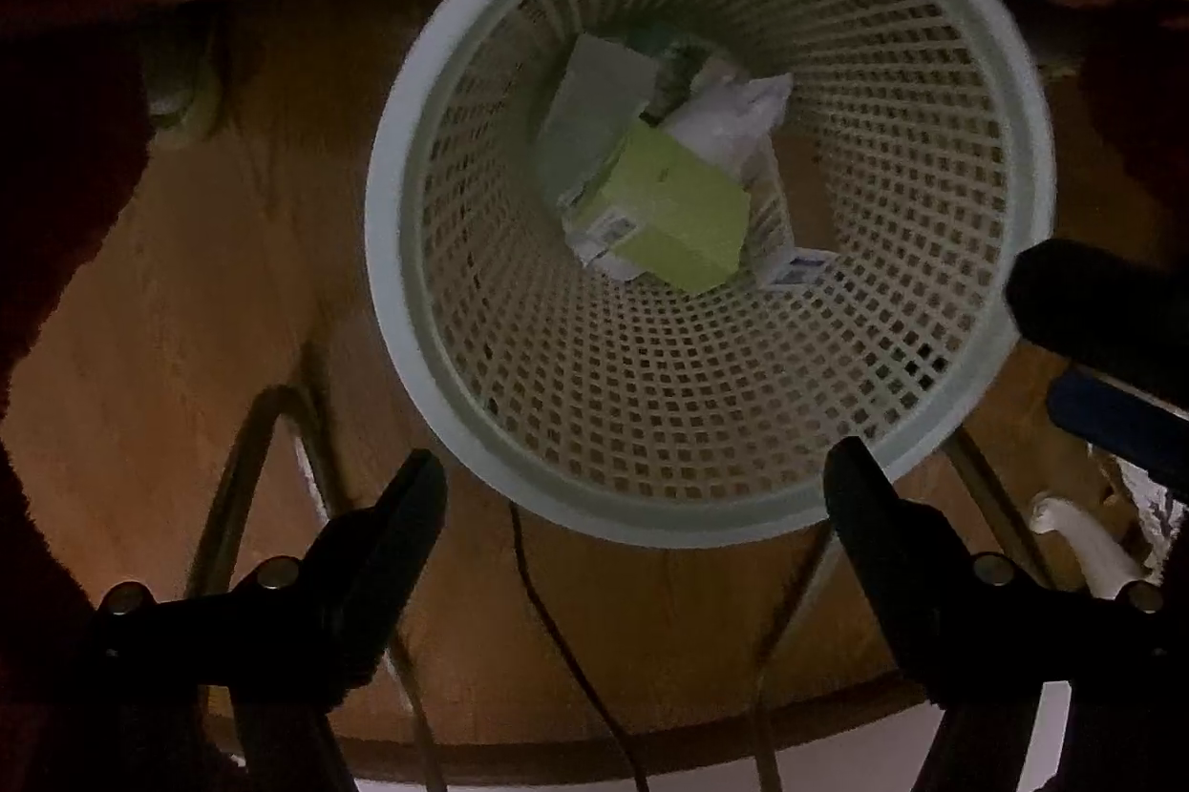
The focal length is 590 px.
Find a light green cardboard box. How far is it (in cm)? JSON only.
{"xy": [668, 212], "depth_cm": 29.0}
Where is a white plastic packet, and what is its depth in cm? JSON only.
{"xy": [727, 117], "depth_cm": 32.1}
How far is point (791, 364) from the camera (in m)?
0.30
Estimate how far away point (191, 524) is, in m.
0.46
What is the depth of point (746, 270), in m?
0.35
